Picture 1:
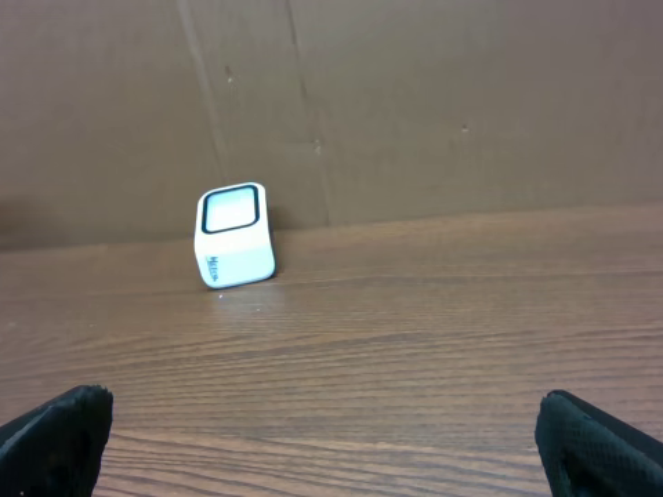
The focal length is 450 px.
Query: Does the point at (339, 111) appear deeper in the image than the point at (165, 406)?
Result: yes
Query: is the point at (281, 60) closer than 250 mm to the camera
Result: no
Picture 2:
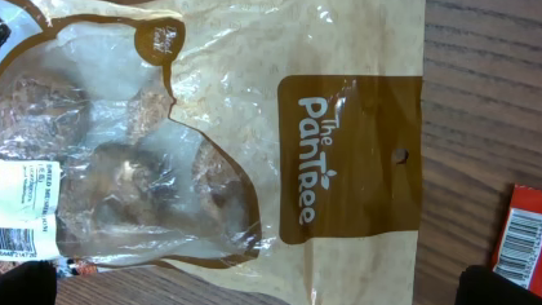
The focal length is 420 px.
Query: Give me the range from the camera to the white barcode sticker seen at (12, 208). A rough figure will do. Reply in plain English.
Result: That's 187 mm.
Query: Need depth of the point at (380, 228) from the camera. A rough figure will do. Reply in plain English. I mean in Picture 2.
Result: The depth is 187 mm.
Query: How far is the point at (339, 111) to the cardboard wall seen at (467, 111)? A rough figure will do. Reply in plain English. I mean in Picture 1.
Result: 162 mm or so.
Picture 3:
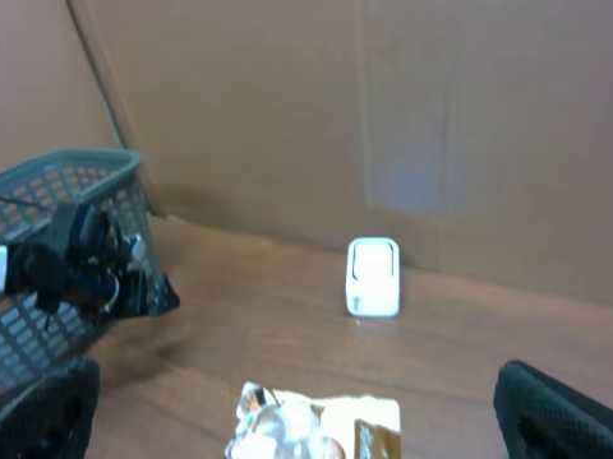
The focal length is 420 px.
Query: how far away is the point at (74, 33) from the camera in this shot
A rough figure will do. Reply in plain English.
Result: 1014 mm or so.
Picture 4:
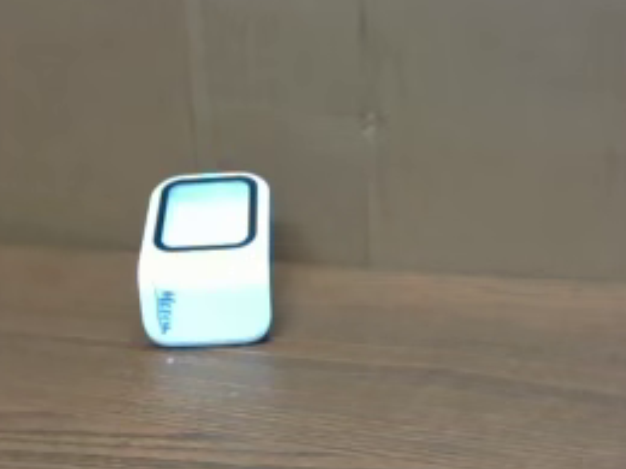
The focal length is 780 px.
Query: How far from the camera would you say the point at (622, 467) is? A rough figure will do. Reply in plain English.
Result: 396 mm, roughly.
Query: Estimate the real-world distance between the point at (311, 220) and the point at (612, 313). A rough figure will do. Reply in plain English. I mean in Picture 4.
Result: approx 246 mm
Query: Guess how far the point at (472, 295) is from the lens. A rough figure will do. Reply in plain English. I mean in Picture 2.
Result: Around 91 mm.
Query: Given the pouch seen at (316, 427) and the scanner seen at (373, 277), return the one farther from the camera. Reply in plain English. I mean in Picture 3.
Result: The scanner sits farther back.
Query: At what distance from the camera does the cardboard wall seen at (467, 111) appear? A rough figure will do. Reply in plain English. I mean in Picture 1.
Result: Approximately 554 mm.
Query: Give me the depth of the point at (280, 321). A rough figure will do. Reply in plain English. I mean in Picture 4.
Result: The camera is 570 mm from the point at (280, 321).
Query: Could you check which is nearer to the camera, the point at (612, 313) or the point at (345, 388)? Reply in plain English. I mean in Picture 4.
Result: The point at (345, 388) is nearer the lens.
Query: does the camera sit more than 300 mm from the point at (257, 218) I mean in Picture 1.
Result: yes
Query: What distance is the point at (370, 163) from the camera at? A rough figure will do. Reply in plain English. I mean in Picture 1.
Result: Roughly 610 mm.
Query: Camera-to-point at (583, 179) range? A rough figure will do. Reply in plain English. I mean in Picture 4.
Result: About 583 mm.
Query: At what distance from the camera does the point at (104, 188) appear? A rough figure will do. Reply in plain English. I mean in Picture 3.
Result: Approximately 686 mm.
